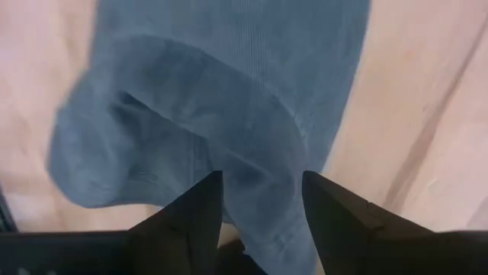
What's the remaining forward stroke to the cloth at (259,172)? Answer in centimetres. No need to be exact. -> 4 centimetres
